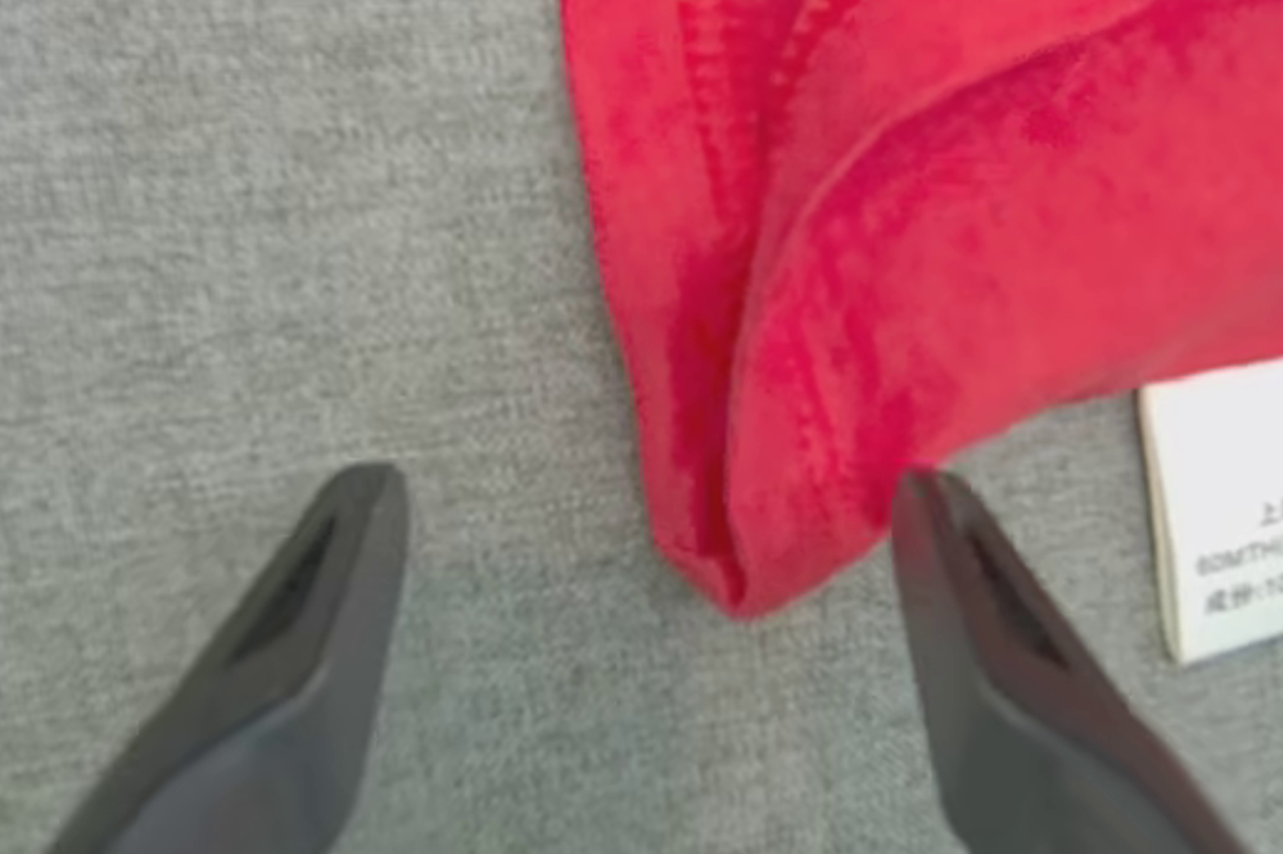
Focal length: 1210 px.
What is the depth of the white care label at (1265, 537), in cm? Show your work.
True size: about 3.1 cm
Endpoints: (1246, 368), (1277, 633)
Apparent size = sqrt((1277 - 1246)^2 + (633 - 368)^2) = 267 px
Distance from the camera = focal length * true size / apparent size = 1210 * 3.1 / 267 = 14.0 cm
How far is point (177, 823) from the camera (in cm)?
7.1
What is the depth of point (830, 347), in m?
0.116
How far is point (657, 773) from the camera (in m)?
0.123
